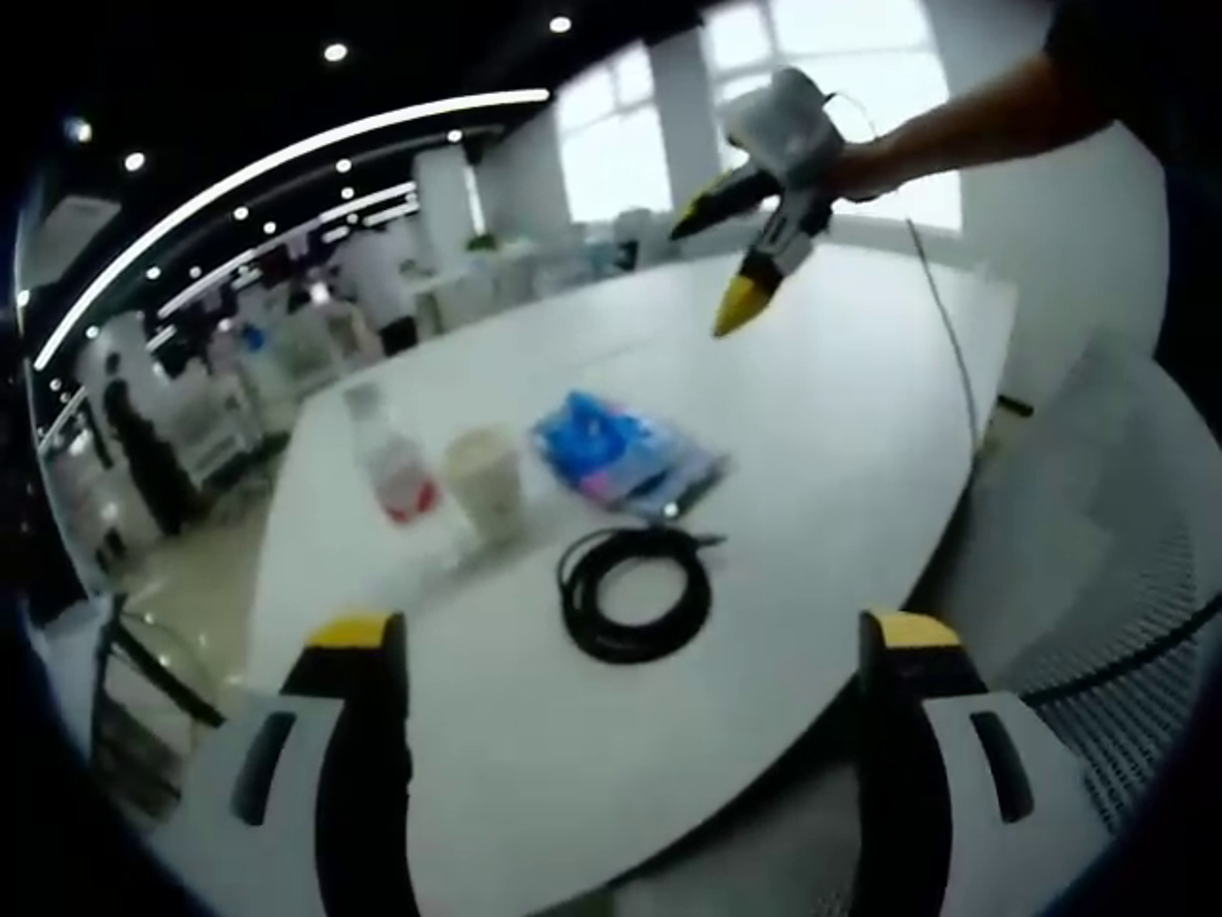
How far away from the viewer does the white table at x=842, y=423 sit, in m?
0.415m
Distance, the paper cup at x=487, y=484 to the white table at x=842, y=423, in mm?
375mm
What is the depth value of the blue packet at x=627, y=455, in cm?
35.1cm
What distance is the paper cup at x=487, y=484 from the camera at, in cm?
30.4cm
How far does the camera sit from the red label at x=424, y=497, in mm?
282mm
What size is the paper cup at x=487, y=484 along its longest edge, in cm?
10.0cm
